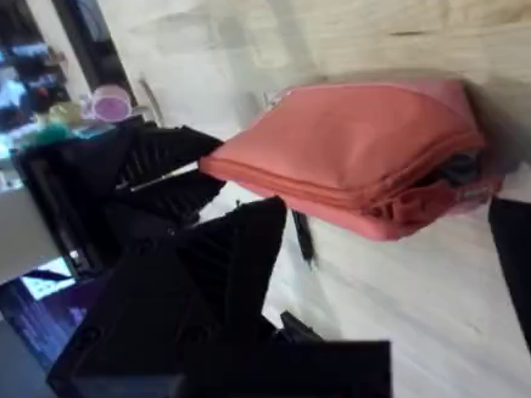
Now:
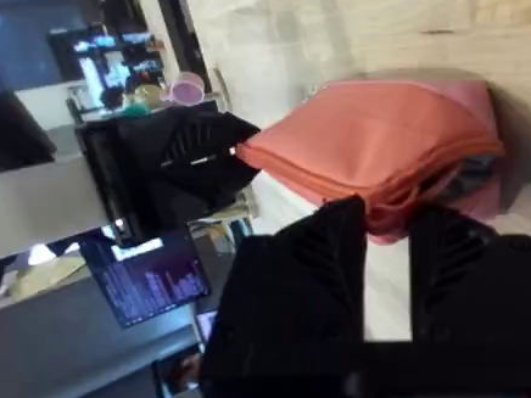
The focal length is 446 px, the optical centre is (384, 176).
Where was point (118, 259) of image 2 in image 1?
[36, 299]
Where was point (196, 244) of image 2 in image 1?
hidden
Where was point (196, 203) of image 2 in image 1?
[161, 224]
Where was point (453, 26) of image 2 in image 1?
[424, 27]
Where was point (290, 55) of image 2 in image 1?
[236, 62]
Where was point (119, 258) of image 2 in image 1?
[37, 298]
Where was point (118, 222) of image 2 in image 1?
[73, 254]
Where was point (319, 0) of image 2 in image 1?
[270, 5]
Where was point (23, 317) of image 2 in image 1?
out of view
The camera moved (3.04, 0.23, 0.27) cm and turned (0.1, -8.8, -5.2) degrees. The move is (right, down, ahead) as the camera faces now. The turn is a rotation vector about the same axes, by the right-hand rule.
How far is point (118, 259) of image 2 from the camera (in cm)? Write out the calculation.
In image 1: (36, 299)
Lens distortion: small
Without the rotation = (36, 299) rotated by (-0.1, 8.8, 5.2) degrees = (127, 262)
Parallax in x = 127 − 118 = 9 px, too small to triangulate
Depth ≈ 174.7 cm
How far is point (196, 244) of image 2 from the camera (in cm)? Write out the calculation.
In image 1: hidden, so can't triangulate
Depth ≈ 190.2 cm
